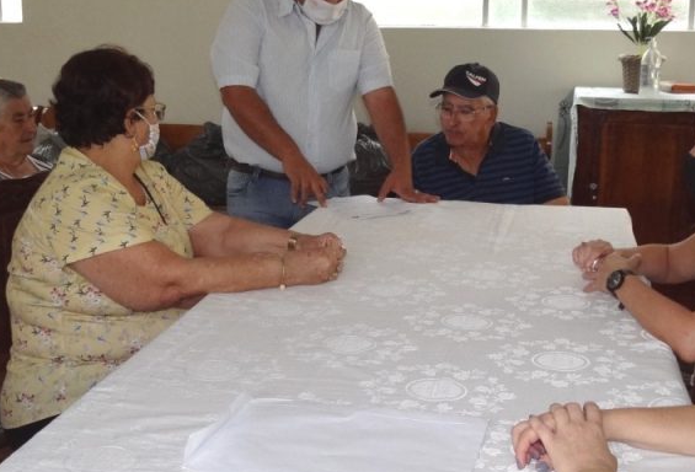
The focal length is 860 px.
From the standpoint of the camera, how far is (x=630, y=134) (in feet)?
13.7

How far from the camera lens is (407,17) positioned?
16.6ft

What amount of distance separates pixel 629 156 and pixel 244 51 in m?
2.25

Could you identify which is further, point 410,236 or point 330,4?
point 330,4

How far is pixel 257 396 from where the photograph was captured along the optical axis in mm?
1244

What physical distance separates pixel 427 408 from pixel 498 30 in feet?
12.9

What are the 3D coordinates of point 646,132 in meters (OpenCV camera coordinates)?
(1.47, -0.51, 4.15)

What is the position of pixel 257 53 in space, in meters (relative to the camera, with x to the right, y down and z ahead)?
(-0.30, -0.60, 2.81)

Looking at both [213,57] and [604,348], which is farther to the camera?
[213,57]

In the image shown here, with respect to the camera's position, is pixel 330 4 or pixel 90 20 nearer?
pixel 330 4

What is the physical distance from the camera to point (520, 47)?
15.7 ft

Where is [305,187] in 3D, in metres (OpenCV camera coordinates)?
(-0.12, -0.14, 2.48)

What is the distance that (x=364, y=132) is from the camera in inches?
190

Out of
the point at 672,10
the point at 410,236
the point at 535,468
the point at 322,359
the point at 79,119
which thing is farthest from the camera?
the point at 672,10

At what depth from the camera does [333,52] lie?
2.85 meters

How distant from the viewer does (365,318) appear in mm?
1566

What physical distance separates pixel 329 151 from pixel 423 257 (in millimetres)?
1007

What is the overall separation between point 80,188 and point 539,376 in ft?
3.15

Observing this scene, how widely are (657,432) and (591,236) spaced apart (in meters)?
1.15

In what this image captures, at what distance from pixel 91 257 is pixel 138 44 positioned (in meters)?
3.90

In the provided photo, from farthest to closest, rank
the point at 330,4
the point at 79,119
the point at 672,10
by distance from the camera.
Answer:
the point at 672,10
the point at 330,4
the point at 79,119

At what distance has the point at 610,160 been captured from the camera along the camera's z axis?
13.8 feet

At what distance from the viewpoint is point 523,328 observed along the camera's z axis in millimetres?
1521
